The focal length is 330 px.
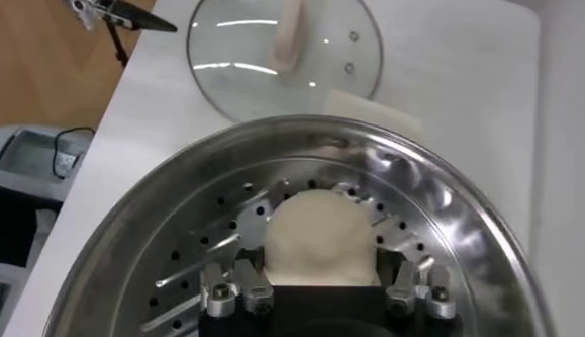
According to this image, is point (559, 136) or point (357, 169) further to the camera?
point (559, 136)

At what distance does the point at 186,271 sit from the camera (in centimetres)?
25.7

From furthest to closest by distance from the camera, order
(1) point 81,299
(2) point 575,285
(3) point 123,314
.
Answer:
(2) point 575,285, (3) point 123,314, (1) point 81,299

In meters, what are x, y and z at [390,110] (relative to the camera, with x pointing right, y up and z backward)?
(0.140, 0.082, -0.469)

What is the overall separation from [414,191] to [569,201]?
0.980ft

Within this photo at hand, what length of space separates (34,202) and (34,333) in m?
0.570

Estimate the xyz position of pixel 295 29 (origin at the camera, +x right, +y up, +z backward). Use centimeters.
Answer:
(0.4, 17.3, -41.9)

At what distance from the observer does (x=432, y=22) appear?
0.519 m

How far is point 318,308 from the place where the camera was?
0.484 ft

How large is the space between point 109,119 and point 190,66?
0.127m

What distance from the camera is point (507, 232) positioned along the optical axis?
0.685 ft

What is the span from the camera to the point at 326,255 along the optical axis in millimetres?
218

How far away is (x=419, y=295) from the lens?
15.4 cm

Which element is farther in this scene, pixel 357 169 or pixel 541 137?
pixel 541 137

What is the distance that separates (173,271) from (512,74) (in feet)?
1.806

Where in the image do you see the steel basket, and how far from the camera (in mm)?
[462, 226], 229 mm

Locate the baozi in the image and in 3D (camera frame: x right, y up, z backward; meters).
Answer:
[315,234], at (0.016, -0.045, -0.224)

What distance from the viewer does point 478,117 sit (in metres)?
0.478

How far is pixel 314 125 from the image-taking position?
224mm
